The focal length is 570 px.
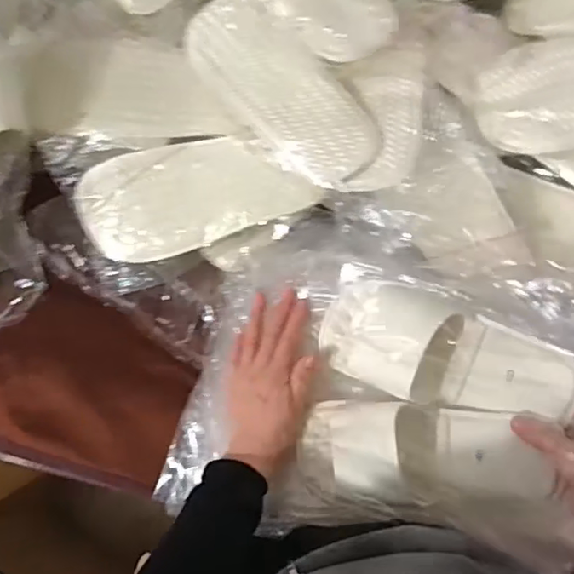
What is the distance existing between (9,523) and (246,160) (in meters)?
0.822

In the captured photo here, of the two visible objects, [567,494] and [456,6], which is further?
[456,6]

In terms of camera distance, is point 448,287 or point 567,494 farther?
point 448,287

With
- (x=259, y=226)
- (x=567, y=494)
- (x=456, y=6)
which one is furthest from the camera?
(x=259, y=226)

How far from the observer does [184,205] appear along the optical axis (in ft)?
1.929

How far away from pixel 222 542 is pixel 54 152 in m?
0.407

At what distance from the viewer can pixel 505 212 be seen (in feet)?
1.795

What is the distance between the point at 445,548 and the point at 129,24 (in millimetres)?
580

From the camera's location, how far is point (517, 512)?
1.491ft

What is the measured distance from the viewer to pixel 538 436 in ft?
1.509

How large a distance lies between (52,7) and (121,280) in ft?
0.967

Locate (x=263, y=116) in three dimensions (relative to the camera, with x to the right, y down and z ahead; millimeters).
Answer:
(-19, -148, 527)

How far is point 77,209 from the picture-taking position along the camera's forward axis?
60.6 cm

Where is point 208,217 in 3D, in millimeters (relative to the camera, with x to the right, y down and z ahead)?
(-77, -67, 587)

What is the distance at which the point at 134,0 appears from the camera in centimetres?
61.6

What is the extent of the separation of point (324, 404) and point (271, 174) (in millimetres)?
225

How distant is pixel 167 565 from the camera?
448mm

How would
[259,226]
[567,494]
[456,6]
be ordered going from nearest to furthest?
[567,494], [456,6], [259,226]

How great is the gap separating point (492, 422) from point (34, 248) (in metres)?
0.481

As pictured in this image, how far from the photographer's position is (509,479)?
46.4cm

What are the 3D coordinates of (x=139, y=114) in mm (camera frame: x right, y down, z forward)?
(-142, -165, 589)

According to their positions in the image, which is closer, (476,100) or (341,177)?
(341,177)

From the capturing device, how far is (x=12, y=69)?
1.871 ft
